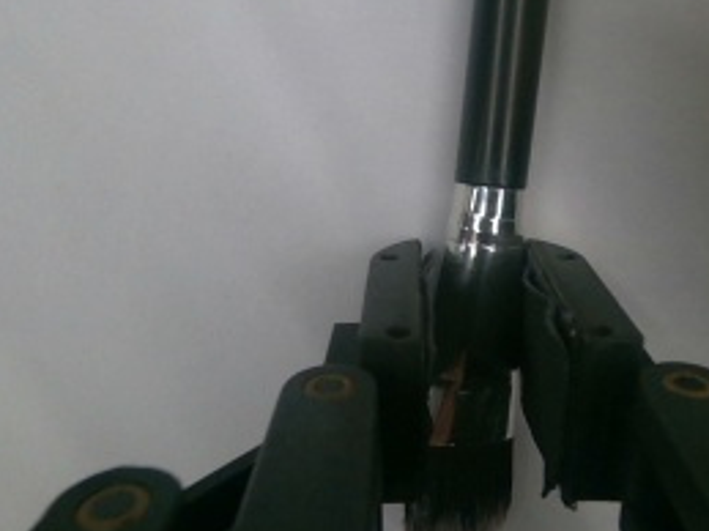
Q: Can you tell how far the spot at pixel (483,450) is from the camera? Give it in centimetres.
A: 8.9
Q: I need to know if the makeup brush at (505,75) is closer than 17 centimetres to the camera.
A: yes
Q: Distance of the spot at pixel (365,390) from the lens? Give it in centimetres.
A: 6.6
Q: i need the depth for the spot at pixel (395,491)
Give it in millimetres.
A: 73
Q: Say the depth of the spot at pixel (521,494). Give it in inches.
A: 4.5
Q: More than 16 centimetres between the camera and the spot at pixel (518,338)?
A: no
